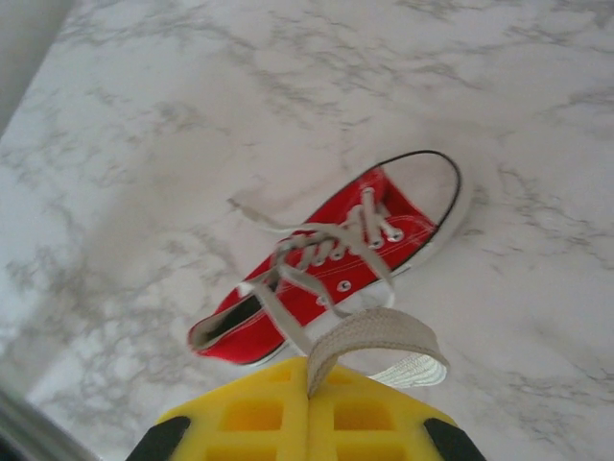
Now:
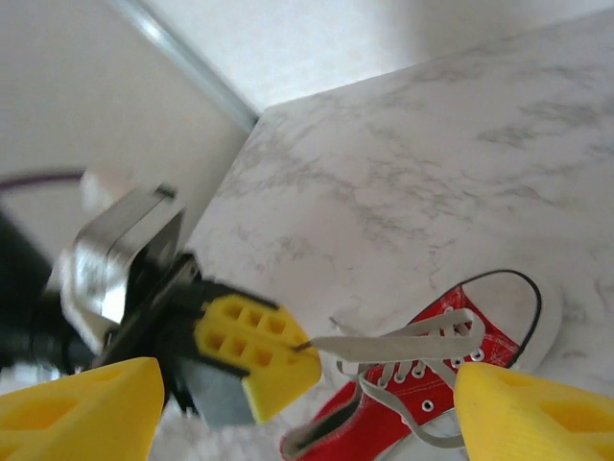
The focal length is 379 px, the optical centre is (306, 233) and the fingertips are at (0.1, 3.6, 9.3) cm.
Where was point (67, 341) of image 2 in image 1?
out of view
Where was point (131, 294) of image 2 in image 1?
out of view
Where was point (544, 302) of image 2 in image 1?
[464, 183]
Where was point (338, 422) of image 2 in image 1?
[253, 307]
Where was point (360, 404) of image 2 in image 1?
[278, 289]
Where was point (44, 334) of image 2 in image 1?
out of view
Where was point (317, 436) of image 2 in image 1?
[229, 323]
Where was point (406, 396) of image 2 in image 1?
[325, 277]
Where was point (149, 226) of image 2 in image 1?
out of view
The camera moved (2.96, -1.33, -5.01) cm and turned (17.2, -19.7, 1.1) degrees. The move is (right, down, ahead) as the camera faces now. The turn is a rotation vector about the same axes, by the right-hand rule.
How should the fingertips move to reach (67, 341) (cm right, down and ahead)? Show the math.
Match in image 1: out of view, so can't triangulate
Depth by eye ≈ 20.1 cm
Right of the camera = (x − centre x) × depth / focal length = (67 − 306) × 20.1 / 379 = -12.7 cm
Down from the camera = (y − centre y) × depth / focal length = (341 − 233) × 20.1 / 379 = 5.7 cm
From the fingertips = (right, down, depth) − fingertips = (-12.7, 5.7, 20.1) − (0.1, 3.6, 9.3) = (-12.8, 2.1, 10.8) cm
Between the fingers? no
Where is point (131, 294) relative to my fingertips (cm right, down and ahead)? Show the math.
Match in image 1: out of view, so can't triangulate
Depth by eye ≈ 16.5 cm
Right of the camera = (x − centre x) × depth / focal length = (131 − 306) × 16.5 / 379 = -7.6 cm
Down from the camera = (y − centre y) × depth / focal length = (294 − 233) × 16.5 / 379 = 2.7 cm
From the fingertips = (right, down, depth) − fingertips = (-7.6, 2.7, 16.5) − (0.1, 3.6, 9.3) = (-7.7, -0.9, 7.2) cm
Between the fingers? no
